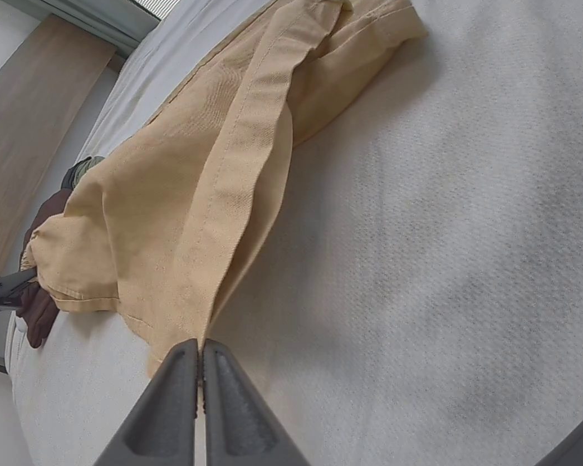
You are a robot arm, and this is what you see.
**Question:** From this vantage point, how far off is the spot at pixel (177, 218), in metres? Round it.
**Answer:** 0.20 meters

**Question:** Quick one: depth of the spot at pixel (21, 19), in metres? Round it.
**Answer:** 0.71 meters

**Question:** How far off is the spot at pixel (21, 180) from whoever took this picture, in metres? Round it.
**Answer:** 0.70 meters

